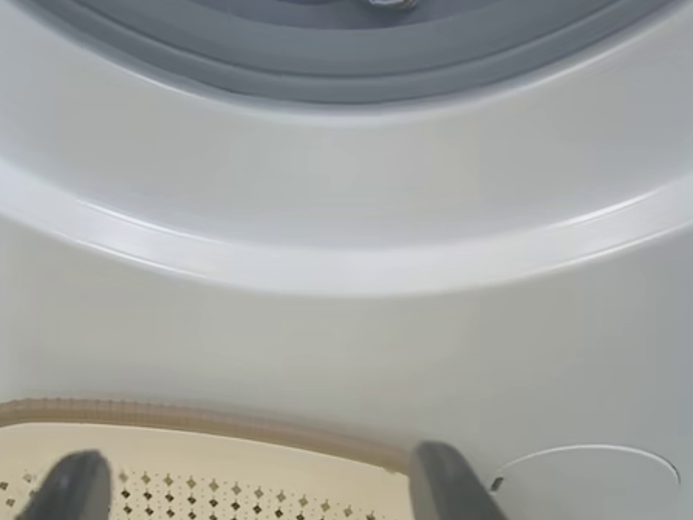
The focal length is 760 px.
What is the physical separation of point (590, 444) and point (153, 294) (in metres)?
0.22

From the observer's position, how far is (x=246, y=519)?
1.283 feet

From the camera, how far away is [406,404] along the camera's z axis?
36.0cm

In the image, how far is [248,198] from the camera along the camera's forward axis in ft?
0.97

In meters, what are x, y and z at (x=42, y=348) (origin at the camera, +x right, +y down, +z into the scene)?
(-0.141, 0.042, 0.340)

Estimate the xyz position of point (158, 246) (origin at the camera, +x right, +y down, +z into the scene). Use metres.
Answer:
(-0.076, -0.005, 0.303)

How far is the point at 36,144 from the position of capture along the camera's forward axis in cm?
27.8

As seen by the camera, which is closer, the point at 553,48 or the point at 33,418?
the point at 553,48

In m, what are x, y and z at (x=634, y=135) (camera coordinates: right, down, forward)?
(0.097, -0.041, 0.273)

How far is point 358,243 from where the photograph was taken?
30.8cm

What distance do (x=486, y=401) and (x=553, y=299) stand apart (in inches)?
2.81

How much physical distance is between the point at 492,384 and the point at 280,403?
0.326 ft

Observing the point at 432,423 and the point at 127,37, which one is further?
the point at 432,423

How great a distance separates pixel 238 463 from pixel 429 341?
0.12 metres

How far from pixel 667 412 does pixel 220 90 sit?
24.8 centimetres

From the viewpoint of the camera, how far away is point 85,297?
31.4 cm

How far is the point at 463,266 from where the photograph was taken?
12.02 inches

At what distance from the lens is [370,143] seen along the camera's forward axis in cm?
28.0

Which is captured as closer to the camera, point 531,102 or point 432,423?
point 531,102

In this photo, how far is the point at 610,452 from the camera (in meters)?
0.38

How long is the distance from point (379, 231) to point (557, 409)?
130mm
